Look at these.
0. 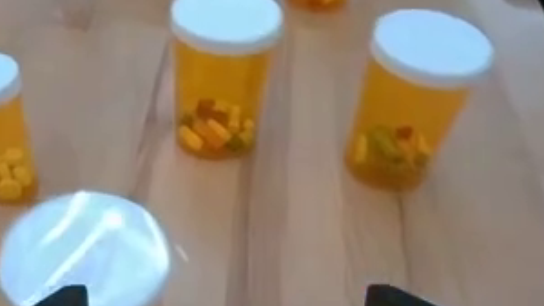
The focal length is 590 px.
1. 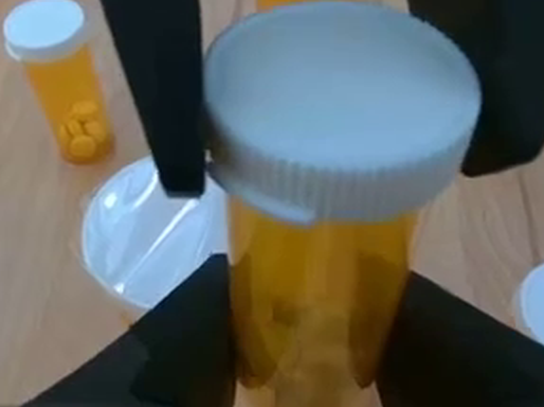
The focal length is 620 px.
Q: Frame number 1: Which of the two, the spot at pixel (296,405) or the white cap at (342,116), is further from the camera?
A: The spot at pixel (296,405)
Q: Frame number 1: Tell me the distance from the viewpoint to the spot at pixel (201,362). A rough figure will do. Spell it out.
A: Seven centimetres
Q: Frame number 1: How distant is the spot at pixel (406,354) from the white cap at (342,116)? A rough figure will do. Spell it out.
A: Four centimetres
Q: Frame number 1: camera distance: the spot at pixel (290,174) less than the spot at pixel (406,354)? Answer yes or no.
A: Yes
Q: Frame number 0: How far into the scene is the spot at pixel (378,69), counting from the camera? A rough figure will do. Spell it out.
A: Twenty-four centimetres
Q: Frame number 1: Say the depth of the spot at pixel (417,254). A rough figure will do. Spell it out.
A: Twenty-one centimetres
